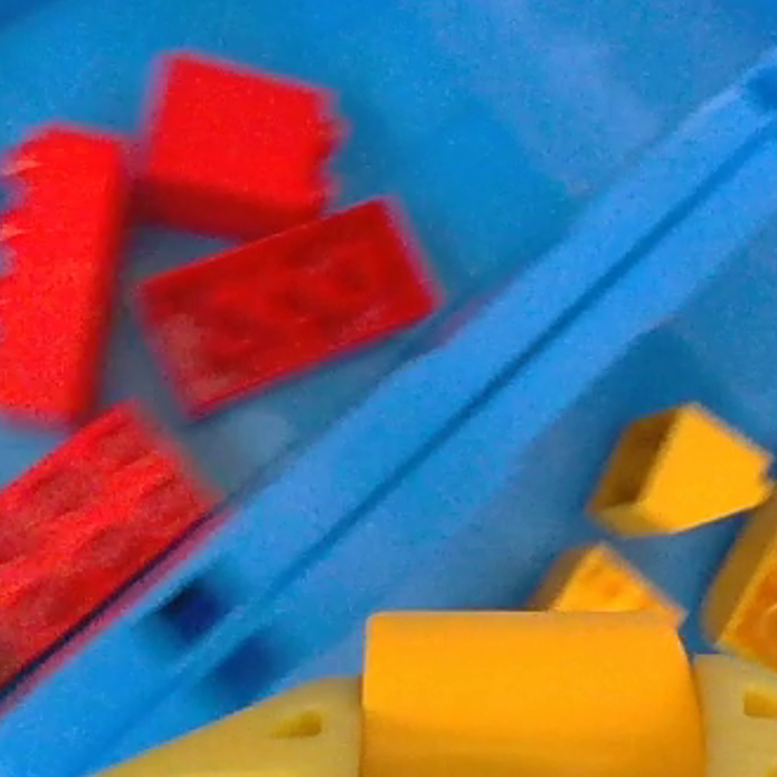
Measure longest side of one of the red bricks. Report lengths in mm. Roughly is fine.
65 millimeters.
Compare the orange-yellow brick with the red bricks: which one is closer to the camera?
The orange-yellow brick.
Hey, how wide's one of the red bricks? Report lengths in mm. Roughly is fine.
33 millimeters.
